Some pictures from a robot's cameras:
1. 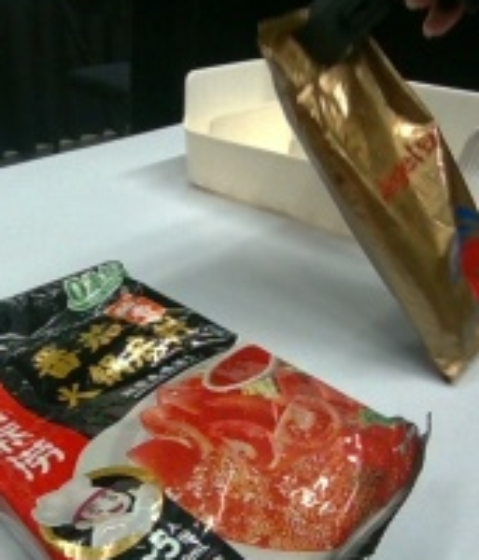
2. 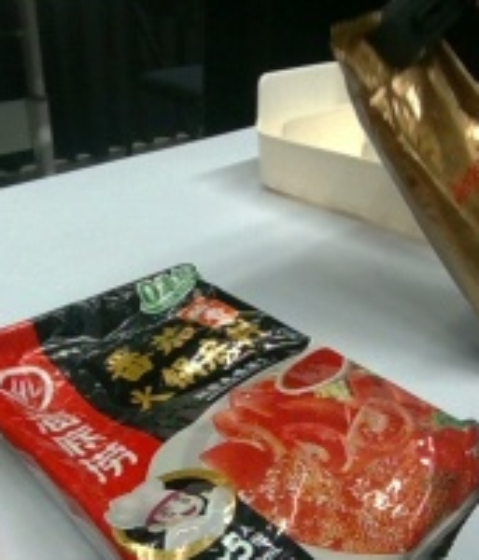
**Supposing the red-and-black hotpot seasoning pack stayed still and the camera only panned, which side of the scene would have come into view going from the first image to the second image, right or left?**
Left.

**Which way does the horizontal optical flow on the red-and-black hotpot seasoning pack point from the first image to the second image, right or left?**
Right.

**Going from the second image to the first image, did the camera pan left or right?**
Right.

